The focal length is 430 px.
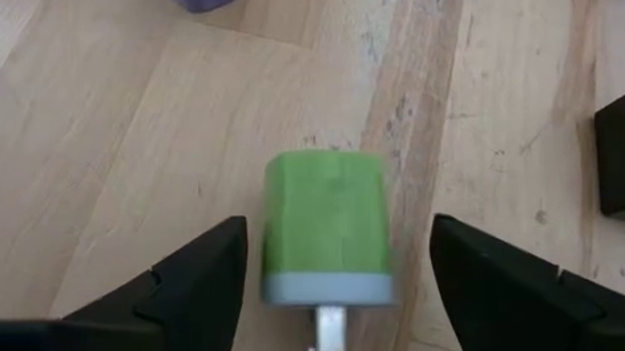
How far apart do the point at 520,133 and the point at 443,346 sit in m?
0.069

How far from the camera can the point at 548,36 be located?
148mm

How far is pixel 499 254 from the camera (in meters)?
0.083

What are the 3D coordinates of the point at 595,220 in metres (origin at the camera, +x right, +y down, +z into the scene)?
(0.082, 0.013, 0.129)

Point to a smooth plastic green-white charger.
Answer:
(326, 233)

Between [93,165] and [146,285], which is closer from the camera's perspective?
[146,285]

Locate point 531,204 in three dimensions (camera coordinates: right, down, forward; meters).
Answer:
(0.064, 0.008, 0.129)

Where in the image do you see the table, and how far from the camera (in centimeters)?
(41, 145), 12.4 centimeters

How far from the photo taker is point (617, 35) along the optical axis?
0.150 metres

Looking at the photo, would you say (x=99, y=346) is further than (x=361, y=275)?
No

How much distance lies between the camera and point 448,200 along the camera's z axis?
0.419 feet

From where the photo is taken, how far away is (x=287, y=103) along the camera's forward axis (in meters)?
0.134

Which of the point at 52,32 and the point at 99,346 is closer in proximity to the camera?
the point at 99,346

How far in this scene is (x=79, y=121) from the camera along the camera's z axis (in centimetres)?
12.7

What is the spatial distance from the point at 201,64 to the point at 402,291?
0.092 m

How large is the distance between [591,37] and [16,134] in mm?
189

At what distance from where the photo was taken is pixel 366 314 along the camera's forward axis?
116 millimetres

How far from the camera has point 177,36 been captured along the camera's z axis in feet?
0.454

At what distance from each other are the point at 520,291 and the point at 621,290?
74 mm
